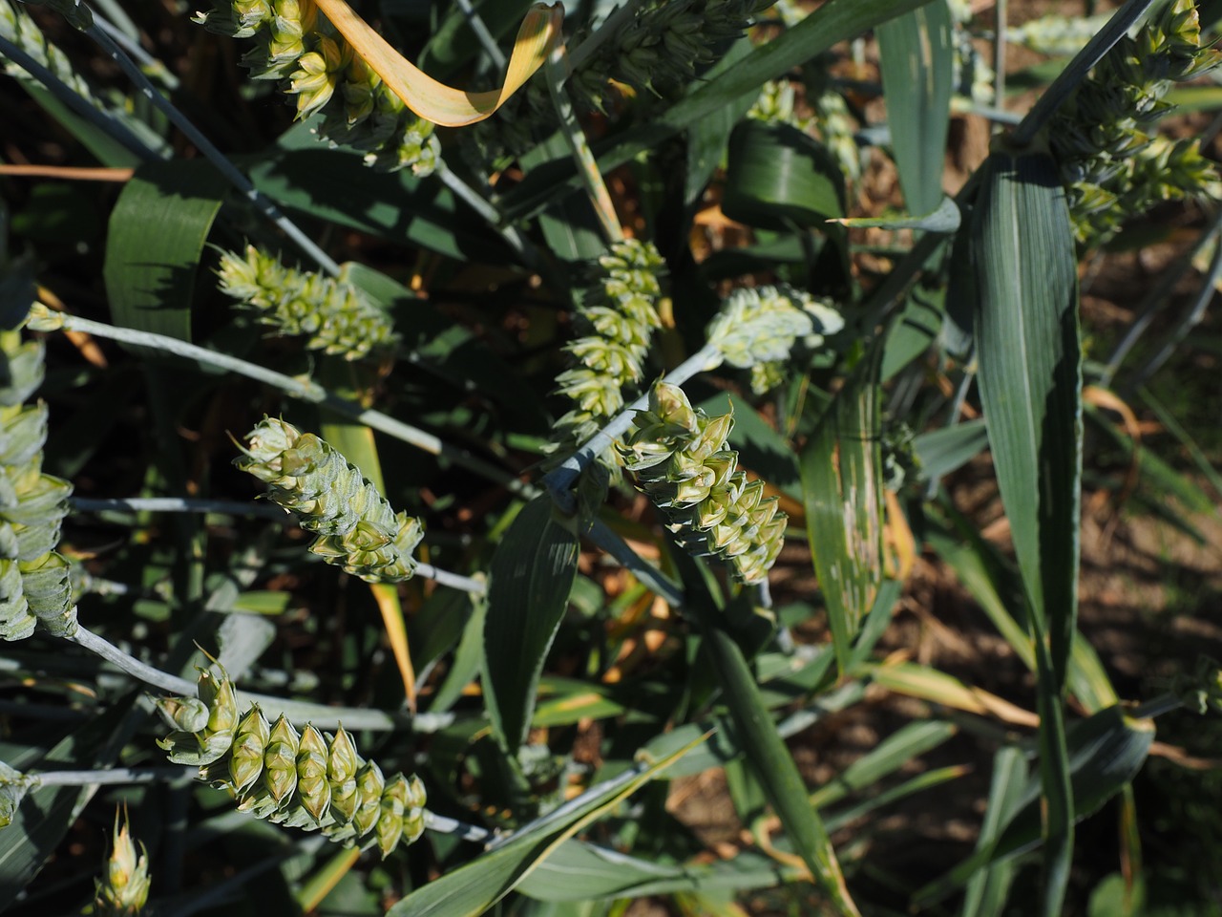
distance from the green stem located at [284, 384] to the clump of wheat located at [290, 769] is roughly 12.1 centimetres
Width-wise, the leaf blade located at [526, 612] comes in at 2.1 centimetres.
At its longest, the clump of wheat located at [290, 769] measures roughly 6.6 centimetres.
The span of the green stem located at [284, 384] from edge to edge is 0.3 centimetres.
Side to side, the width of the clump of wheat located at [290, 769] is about 2.3 centimetres.
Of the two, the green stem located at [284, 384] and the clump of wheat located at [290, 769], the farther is the green stem.
